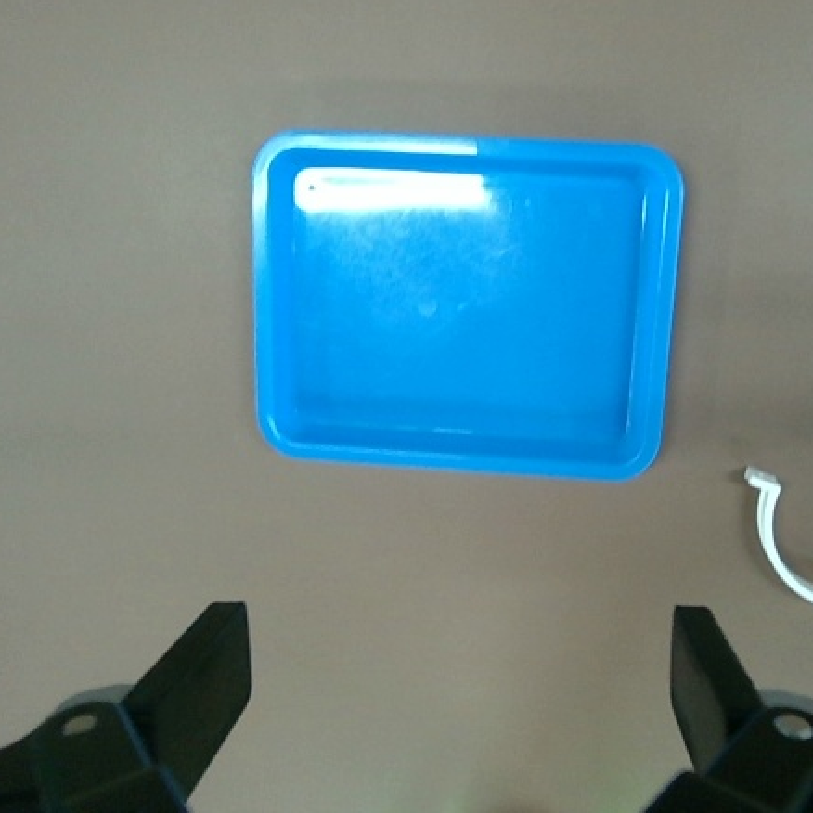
The blue tray: how wide?
0.330 metres

Tell me the distance from the camera to the blue tray.
0.592 metres

